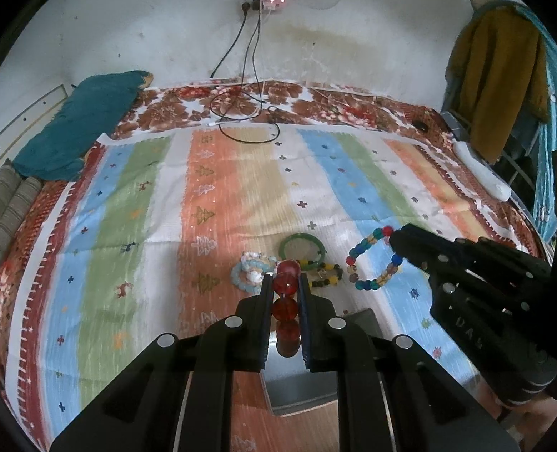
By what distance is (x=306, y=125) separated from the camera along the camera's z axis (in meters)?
0.684

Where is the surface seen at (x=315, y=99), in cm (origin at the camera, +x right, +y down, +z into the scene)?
(14.8, -52.3, 79.0)

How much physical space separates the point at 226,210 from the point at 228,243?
72 millimetres

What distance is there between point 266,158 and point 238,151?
0.245ft

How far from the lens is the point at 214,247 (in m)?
0.337

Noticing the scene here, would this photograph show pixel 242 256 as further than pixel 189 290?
Yes

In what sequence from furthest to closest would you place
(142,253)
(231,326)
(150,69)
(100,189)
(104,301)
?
1. (150,69)
2. (100,189)
3. (142,253)
4. (104,301)
5. (231,326)

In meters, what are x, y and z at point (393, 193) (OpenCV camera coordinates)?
(0.288, -0.082, 0.496)

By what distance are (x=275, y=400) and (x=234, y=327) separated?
0.692 feet

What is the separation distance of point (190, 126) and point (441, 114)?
1340 mm

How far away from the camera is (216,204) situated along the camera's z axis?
0.398 m

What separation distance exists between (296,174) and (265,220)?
15.6 cm

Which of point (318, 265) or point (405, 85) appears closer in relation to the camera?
point (318, 265)

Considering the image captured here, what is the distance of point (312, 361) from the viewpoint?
6.2 cm

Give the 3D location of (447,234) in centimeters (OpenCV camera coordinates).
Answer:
(42.2, 1.9, 42.8)

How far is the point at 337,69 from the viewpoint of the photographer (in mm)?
807

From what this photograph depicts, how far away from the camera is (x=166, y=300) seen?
10.37 inches

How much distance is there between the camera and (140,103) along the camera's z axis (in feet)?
2.127

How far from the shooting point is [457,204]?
527 millimetres

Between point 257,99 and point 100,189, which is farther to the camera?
point 257,99

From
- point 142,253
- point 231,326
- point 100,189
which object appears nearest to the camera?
point 231,326

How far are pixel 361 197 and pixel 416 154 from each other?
1.540ft

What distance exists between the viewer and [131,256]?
0.299m
